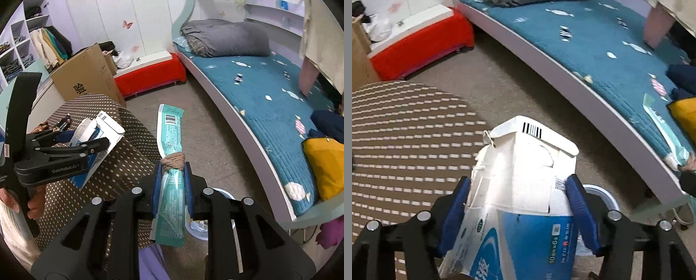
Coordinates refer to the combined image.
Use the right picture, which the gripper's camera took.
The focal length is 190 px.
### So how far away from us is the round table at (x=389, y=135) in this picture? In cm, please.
17.6

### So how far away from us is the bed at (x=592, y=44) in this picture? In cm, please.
74.1

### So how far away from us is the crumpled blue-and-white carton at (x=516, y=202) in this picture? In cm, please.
9.3

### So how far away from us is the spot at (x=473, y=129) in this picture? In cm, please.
18.3

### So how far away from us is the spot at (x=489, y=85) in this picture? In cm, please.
115.5

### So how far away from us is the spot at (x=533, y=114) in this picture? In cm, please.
105.4

